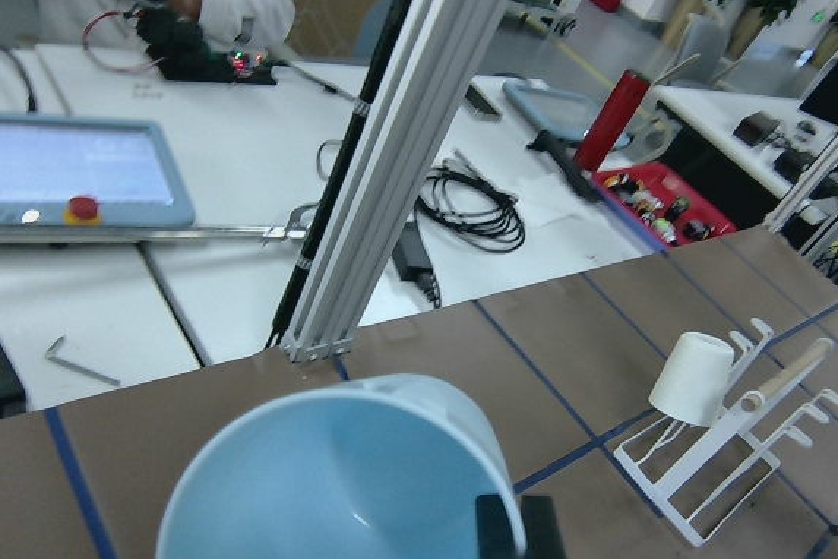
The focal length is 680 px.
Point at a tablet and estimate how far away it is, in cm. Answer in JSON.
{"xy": [114, 163], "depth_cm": 84.0}
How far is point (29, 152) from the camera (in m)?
0.79
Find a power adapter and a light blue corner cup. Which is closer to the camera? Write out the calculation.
Power adapter: at (411, 258), depth ≈ 96.1 cm
Light blue corner cup: at (337, 492), depth ≈ 20.9 cm
Comparison: 20.9 < 96.1
Closer: light blue corner cup
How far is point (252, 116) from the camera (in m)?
1.11
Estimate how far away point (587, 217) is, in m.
1.35
